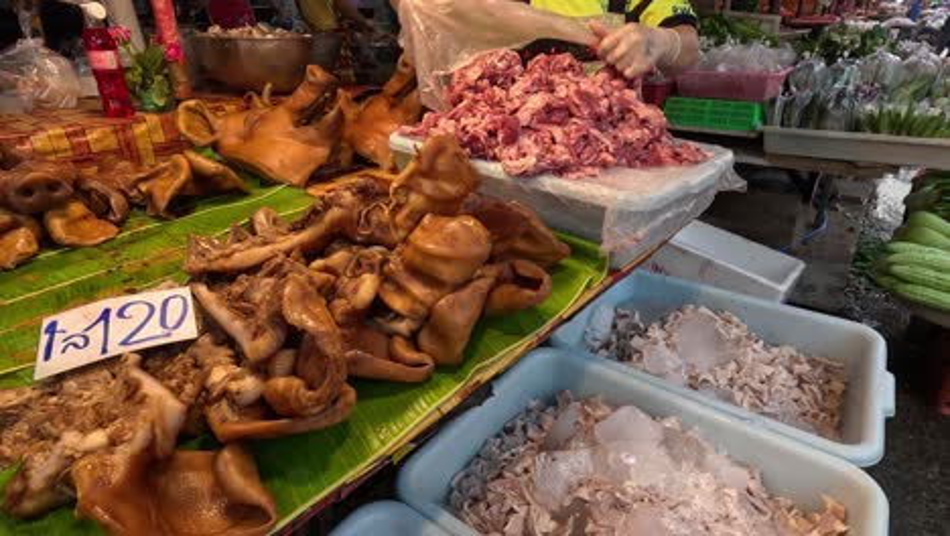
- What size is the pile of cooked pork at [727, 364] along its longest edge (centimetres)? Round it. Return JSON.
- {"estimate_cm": 51}
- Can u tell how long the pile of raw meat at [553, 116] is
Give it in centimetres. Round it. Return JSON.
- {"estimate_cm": 52}
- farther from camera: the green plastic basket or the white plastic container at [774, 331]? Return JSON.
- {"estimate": "green plastic basket"}
